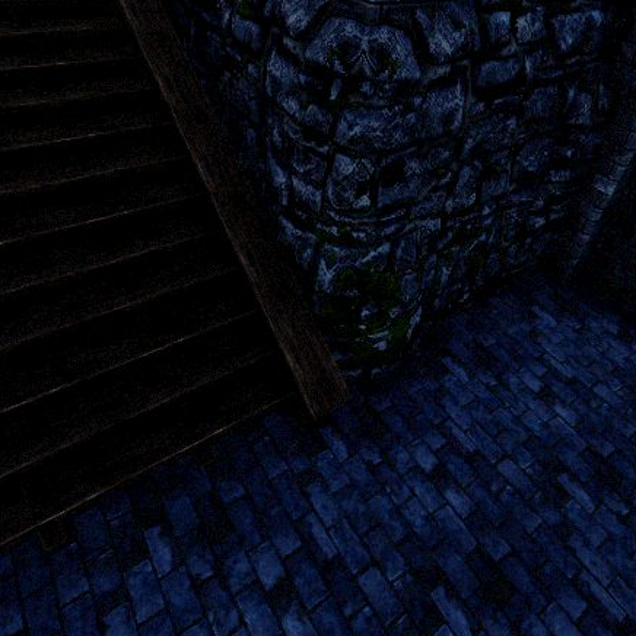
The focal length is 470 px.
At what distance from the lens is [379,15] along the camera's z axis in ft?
9.25

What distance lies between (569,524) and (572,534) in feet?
0.25

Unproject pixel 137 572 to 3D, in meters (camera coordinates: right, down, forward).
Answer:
(-1.21, 1.73, 3.63)

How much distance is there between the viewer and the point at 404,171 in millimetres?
3504

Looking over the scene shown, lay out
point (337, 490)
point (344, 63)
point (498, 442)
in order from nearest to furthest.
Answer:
1. point (344, 63)
2. point (337, 490)
3. point (498, 442)

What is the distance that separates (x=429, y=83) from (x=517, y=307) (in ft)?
10.6

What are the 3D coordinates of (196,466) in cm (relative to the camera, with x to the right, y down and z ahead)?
(-96, 118, 414)

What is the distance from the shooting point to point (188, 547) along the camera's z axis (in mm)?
3733

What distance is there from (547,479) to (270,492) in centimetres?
237

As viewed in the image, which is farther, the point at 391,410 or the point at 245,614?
the point at 391,410

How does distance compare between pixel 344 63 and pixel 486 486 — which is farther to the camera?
pixel 486 486

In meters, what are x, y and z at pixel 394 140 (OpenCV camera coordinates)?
(0.56, -1.29, 3.21)

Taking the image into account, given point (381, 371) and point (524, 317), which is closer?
point (381, 371)

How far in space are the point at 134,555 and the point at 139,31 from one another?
4411mm

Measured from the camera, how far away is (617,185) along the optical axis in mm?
4716

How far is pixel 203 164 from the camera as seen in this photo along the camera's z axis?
4.15m

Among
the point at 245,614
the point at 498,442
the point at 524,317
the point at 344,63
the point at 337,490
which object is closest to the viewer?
the point at 344,63

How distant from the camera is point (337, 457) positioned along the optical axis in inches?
165

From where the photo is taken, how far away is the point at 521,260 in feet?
18.0

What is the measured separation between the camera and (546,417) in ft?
14.6

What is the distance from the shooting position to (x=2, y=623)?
346cm

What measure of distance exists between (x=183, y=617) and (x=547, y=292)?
4.94 metres

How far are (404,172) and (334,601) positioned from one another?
313cm
